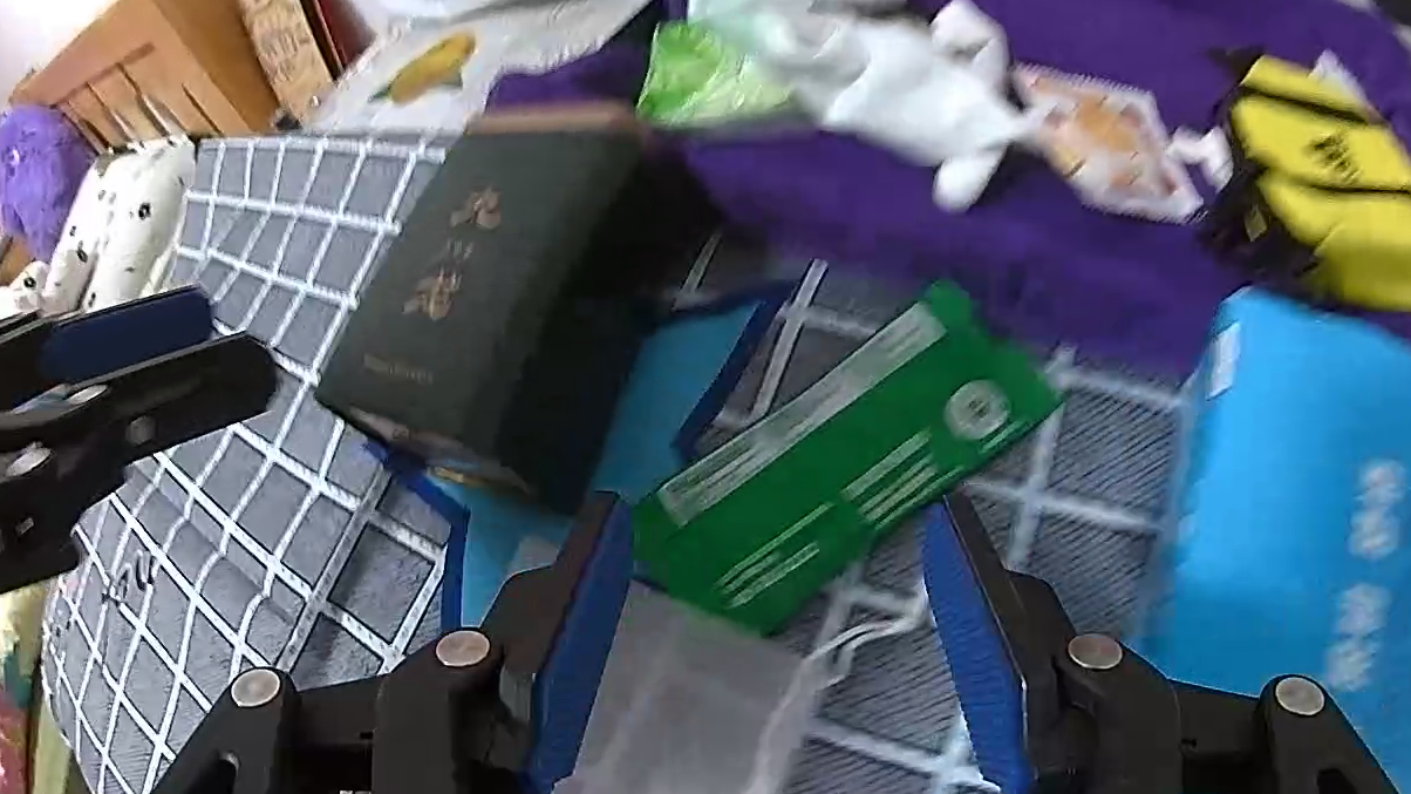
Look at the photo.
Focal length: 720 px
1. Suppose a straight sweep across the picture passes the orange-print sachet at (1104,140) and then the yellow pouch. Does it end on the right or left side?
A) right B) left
A
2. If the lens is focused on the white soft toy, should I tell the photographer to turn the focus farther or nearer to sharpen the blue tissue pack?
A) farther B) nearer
B
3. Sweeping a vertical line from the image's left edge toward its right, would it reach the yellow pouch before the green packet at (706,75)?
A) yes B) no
B
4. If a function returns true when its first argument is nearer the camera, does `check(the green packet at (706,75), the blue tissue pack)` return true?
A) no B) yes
A
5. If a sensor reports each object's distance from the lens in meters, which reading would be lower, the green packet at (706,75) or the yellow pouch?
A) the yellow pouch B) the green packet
A
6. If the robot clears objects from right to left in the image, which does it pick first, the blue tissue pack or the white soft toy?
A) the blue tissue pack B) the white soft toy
A
